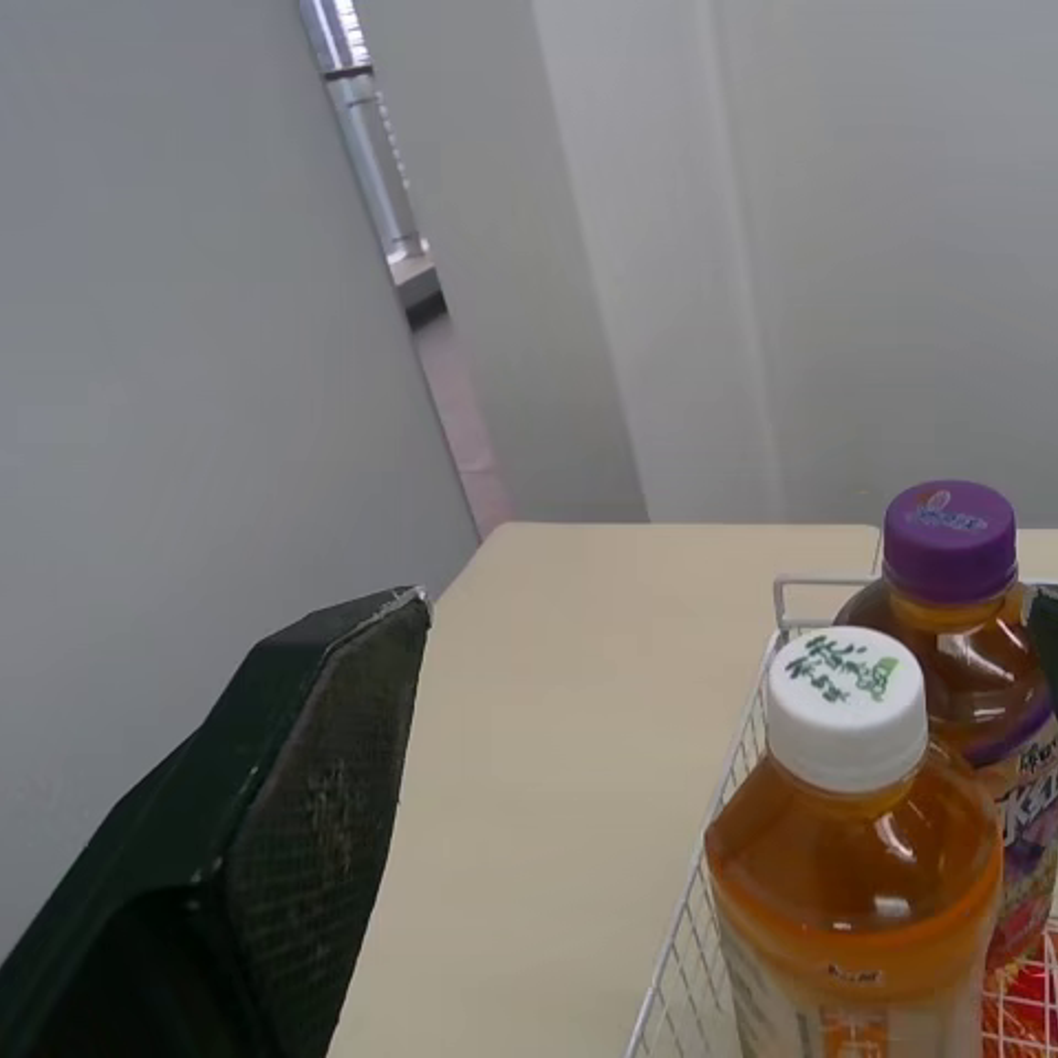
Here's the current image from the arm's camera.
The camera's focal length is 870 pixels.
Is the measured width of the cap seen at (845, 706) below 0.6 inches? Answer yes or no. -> no
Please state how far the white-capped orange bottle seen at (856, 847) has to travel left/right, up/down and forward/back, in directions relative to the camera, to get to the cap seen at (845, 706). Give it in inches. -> left 0.1 inches / up 1.1 inches / back 0.1 inches
